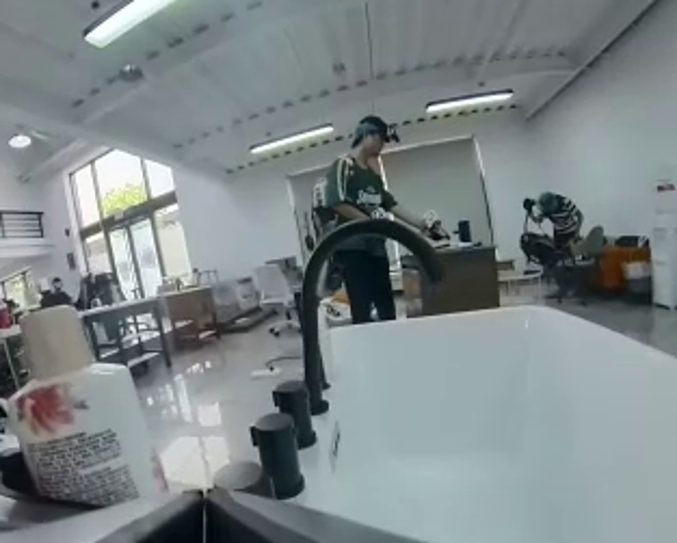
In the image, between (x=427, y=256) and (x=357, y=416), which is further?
(x=357, y=416)

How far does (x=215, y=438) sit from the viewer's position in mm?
1602

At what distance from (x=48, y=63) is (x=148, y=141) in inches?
79.56

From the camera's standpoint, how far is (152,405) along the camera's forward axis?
2096 mm

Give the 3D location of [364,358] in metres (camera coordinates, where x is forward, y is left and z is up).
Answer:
(1.195, -0.102, -0.306)

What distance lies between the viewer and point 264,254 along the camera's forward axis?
5.703 m

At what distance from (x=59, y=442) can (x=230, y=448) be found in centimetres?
169.5

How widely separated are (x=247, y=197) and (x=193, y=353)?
2989 mm

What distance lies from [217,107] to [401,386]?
420.2 centimetres

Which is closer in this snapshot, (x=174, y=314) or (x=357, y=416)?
(x=357, y=416)

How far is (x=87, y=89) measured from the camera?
99.62 inches

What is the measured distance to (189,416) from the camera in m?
1.897

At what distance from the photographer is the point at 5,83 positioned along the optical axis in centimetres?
175.8

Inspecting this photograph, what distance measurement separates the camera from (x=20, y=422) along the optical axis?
3.39 inches

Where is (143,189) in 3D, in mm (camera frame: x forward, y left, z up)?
(4587, 2974, 1451)

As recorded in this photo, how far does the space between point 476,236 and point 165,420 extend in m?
6.081

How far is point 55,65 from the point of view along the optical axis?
6.559 feet

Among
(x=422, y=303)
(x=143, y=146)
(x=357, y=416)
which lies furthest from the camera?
(x=143, y=146)

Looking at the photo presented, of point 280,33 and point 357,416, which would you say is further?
point 280,33

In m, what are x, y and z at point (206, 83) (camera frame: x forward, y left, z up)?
(3.396, 1.331, 2.234)

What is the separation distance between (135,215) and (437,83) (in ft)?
15.783

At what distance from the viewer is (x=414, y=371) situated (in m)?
1.177

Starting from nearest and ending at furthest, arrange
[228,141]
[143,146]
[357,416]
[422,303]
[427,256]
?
[427,256] → [357,416] → [422,303] → [143,146] → [228,141]
